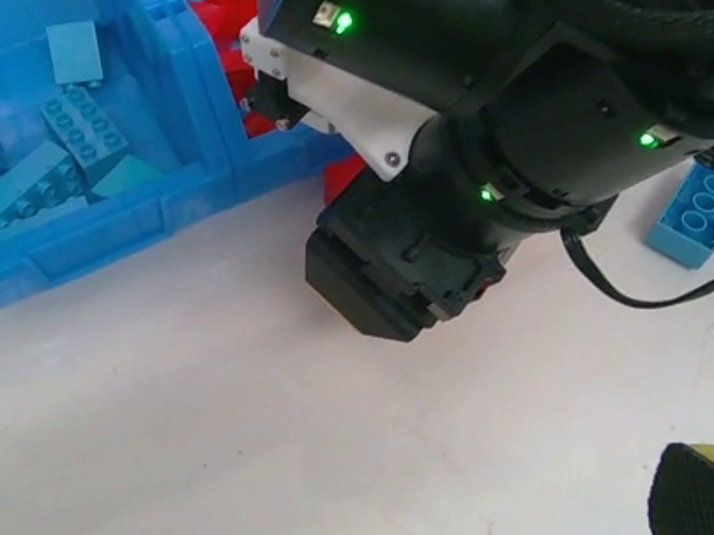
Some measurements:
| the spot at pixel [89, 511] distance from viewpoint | 31.7 centimeters. |
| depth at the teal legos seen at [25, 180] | 36.9 centimeters. |
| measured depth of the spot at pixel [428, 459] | 33.8 centimeters. |
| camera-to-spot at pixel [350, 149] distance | 39.4 centimeters. |
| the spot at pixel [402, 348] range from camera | 36.6 centimeters. |
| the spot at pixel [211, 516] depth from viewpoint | 31.9 centimeters. |
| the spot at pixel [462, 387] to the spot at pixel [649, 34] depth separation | 21.0 centimeters. |
